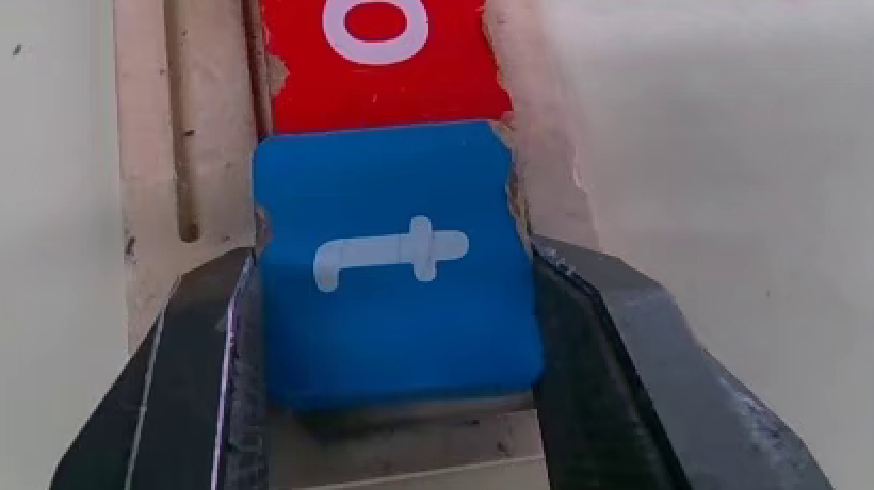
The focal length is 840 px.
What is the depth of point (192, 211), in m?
0.109
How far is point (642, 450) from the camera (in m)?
0.063
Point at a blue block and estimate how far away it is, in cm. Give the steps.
Location: (414, 314)
Edge pixels: (386, 130), (407, 400)
Apparent span = sqrt((407 - 386)**2 + (400 - 130)**2) = 271 px
Physical span ~ 3.1 cm
Depth = focal length * physical span / apparent span = 840 * 3.1 / 271 = 9.6 cm
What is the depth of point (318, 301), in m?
0.092
